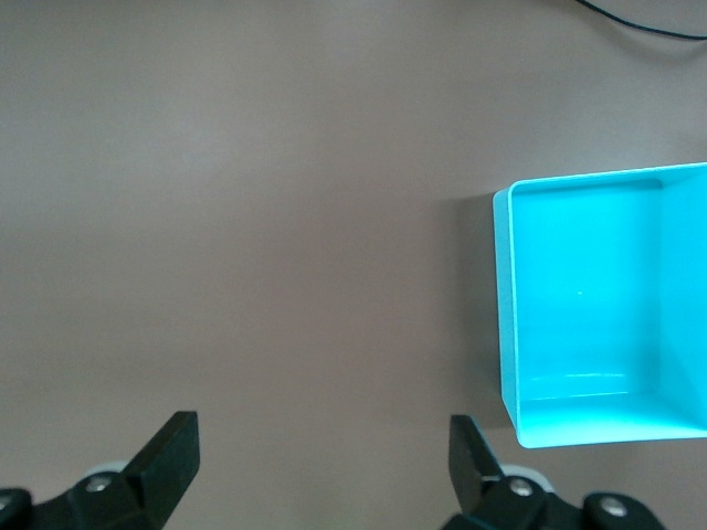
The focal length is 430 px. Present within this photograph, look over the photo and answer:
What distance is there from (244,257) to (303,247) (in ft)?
0.27

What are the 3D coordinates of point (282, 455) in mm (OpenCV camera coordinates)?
(-109, 280, 631)

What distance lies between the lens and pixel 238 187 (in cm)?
57.5

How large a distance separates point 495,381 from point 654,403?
216 mm

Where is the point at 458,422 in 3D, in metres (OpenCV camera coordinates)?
(0.034, 0.051, 0.141)

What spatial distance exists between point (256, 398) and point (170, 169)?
0.34 meters

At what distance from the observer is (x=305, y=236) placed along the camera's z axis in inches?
22.92

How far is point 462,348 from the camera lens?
59.9 centimetres

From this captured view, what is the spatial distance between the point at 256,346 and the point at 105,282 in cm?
23.3

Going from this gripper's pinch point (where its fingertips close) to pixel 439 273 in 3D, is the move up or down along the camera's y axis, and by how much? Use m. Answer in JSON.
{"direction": "up", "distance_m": 0.051}

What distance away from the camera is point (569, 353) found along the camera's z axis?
59.7cm

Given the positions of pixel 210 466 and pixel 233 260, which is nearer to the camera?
pixel 233 260

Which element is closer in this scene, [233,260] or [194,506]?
[233,260]

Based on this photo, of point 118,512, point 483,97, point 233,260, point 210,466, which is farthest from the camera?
point 210,466

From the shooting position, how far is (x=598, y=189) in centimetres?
56.2

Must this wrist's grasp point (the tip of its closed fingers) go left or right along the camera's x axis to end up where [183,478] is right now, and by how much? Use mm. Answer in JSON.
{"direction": "left", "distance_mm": 45}

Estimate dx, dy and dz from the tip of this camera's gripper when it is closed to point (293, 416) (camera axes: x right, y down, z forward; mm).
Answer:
(-81, 159, 458)

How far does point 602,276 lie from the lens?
0.58 meters

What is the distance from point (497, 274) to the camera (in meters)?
0.57

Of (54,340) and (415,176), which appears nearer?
(415,176)

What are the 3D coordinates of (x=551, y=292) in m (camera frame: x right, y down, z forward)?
(0.268, 0.035, 0.584)

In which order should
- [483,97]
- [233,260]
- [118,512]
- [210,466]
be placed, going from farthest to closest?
[210,466]
[233,260]
[483,97]
[118,512]

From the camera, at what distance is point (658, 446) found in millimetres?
609

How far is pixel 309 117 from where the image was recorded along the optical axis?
0.56 meters

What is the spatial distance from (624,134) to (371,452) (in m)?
0.56

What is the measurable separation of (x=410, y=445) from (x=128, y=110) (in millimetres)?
608

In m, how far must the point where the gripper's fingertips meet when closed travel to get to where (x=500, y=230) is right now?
0.41
